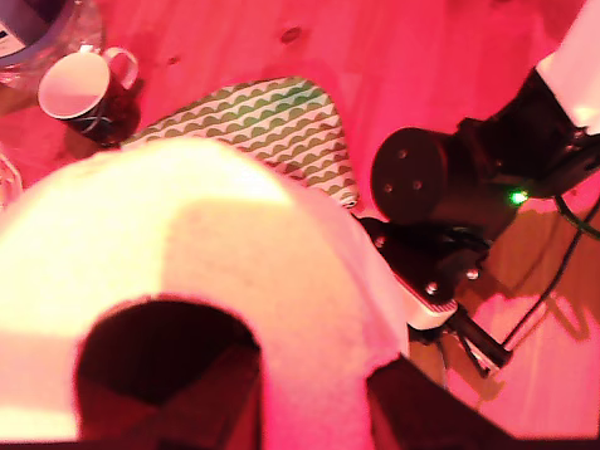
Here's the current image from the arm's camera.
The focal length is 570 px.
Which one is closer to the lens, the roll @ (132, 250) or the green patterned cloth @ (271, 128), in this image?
Going with the roll.
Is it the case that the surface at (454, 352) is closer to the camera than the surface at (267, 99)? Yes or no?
Yes.
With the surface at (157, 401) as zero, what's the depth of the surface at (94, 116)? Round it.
Just about 47 cm.
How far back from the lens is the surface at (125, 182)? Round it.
Depth: 11 cm.
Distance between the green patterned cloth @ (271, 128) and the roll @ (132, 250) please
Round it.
Best guess: 49 cm.
